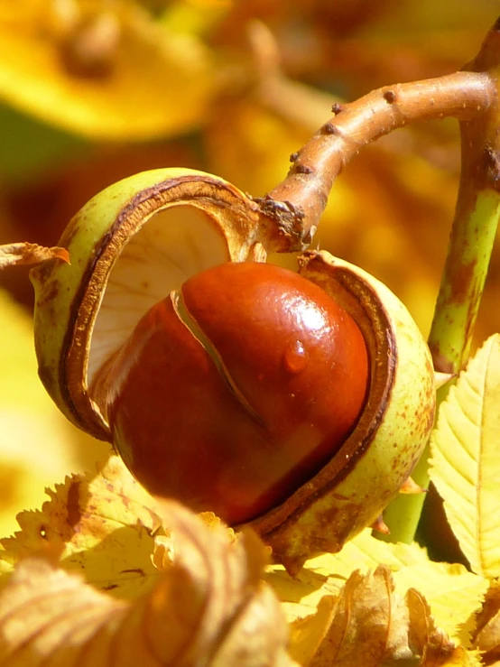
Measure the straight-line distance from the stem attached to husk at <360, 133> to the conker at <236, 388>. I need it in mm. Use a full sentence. The distance from the stem attached to husk at <360, 133> to the conker at <236, 388> is 42 mm.
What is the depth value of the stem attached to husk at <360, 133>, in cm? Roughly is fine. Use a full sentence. The depth of the stem attached to husk at <360, 133> is 18 cm.
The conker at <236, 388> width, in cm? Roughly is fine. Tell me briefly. The estimated width of the conker at <236, 388> is 4 cm.
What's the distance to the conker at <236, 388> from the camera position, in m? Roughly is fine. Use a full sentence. The camera sees the conker at <236, 388> at a depth of 0.17 m.
